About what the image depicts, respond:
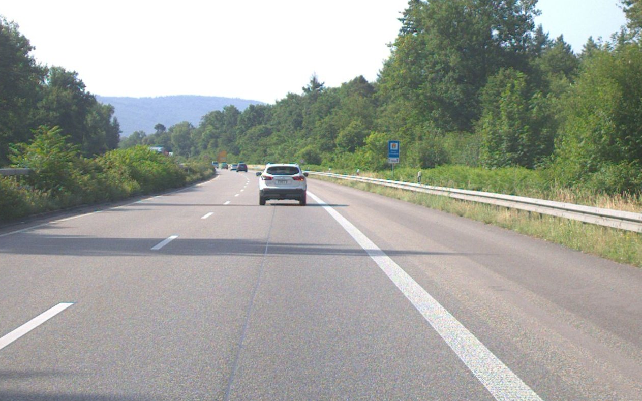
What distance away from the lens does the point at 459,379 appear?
12210 mm

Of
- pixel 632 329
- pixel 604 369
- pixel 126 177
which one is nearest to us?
pixel 604 369

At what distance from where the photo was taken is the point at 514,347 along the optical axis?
1430cm

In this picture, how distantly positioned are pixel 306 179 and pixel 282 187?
948mm

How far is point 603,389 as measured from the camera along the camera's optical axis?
11795 mm

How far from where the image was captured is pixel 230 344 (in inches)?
562

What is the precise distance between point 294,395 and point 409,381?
1058mm

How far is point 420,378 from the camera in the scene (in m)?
12.3

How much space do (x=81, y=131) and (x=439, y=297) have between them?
41.3 metres

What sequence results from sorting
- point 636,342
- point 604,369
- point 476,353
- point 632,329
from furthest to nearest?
point 632,329 > point 636,342 > point 476,353 > point 604,369

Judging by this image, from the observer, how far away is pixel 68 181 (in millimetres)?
54406

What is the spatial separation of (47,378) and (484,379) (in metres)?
3.04

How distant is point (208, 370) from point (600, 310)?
254 inches

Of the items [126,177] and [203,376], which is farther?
[126,177]

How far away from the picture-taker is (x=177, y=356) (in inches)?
530

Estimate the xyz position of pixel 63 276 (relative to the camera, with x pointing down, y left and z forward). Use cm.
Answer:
(97, 332, 2248)

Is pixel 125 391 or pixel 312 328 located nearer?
pixel 125 391

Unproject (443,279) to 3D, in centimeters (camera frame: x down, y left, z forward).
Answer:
(101, -159, 2260)

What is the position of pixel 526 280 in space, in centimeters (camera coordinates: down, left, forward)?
(103, -267, 2261)

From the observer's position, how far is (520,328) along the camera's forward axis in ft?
52.3

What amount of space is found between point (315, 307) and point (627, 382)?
6271 mm

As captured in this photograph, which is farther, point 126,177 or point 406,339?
point 126,177

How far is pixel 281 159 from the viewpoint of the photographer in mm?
64424
